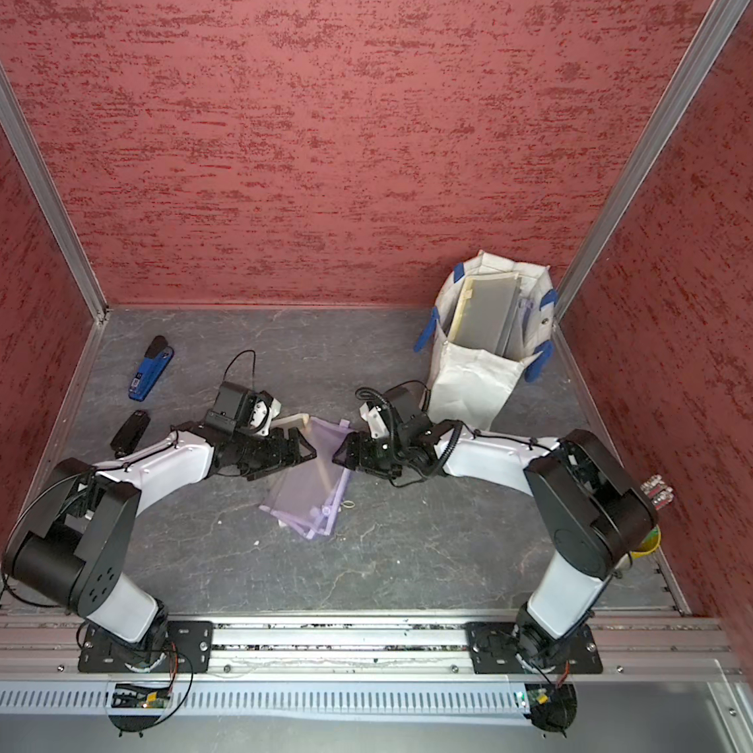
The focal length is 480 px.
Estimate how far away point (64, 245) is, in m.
1.08
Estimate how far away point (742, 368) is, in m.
0.74
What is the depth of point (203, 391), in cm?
106.8
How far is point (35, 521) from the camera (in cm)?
46.7
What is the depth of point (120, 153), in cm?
94.1
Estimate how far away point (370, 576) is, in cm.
82.7
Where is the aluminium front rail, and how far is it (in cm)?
(634, 647), 76.9 cm
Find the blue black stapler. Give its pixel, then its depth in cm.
(159, 354), 110.5 cm
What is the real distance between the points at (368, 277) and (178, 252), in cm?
46.2
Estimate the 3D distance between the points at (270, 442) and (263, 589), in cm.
25.0
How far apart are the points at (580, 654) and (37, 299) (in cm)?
117.9
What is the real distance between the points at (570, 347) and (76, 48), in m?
1.24
